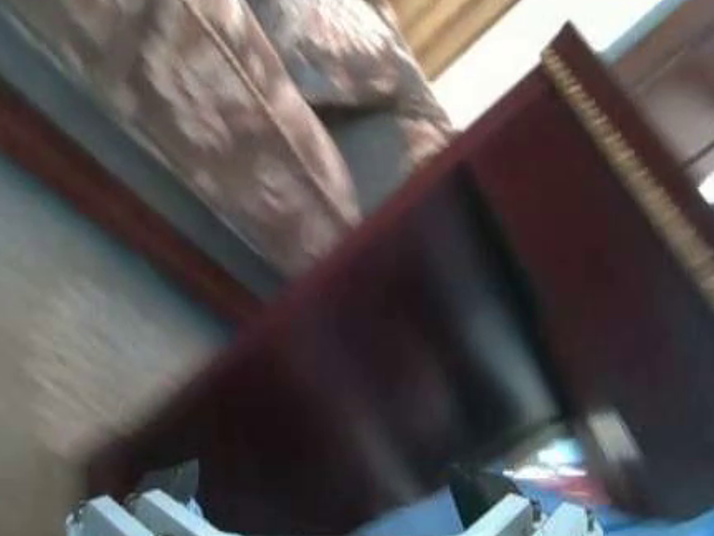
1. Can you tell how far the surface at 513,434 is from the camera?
574 mm
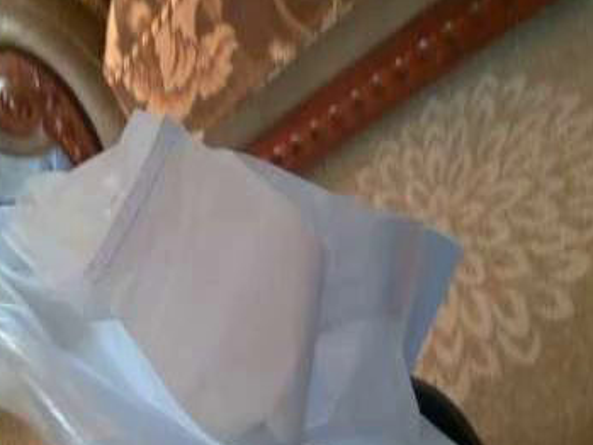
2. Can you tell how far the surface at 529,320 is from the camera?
691 mm
